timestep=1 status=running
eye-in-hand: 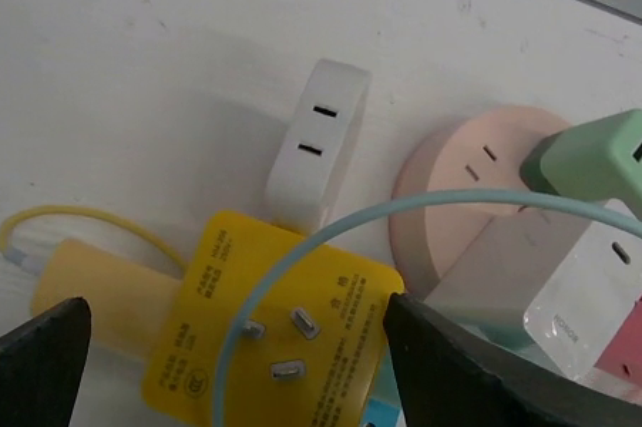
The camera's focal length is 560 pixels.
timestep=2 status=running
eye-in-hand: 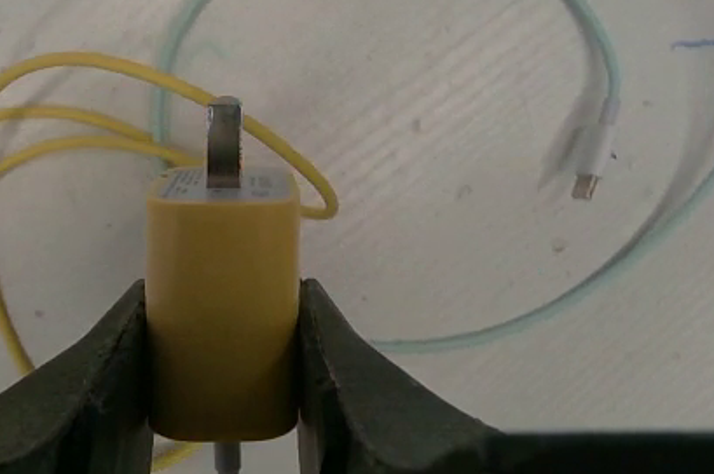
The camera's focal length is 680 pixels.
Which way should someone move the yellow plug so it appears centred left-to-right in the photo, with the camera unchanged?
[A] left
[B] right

B

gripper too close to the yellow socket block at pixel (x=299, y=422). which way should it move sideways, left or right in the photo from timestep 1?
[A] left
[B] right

A

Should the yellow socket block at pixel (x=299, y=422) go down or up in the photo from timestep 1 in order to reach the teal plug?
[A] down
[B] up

B

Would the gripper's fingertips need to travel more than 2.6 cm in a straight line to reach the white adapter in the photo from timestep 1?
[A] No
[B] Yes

B

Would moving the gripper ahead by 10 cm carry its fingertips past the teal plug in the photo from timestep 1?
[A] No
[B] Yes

B

